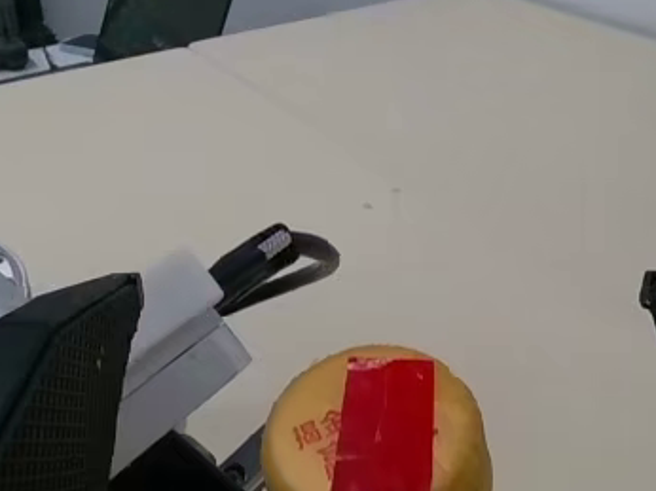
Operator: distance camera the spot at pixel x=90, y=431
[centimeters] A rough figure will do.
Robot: Around 8 cm.
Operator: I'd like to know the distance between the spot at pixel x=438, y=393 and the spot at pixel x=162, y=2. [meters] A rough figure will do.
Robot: Estimated: 0.93 m.
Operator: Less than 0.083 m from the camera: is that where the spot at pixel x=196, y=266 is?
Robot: No
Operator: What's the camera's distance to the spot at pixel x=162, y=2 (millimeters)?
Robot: It's roughly 949 mm from the lens.
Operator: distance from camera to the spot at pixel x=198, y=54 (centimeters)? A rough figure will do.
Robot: It's 73 cm away.
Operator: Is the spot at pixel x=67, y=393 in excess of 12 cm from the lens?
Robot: No
